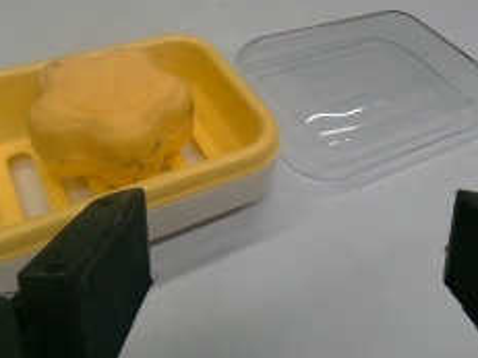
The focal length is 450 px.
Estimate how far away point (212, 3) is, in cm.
31.6
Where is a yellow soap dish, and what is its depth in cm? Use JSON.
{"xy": [1, 205], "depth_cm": 17.8}
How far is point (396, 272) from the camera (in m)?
0.187
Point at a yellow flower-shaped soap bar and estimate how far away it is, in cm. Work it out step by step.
Pixel: (112, 108)
Edge pixels: (27, 117), (193, 117)
Apparent span = 193 − 27 = 166 px
True span ≈ 6.2 cm
Distance from the camera = focal length × true span ÷ apparent span = 450 × 6.2 ÷ 166 = 16.8 cm
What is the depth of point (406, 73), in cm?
28.3
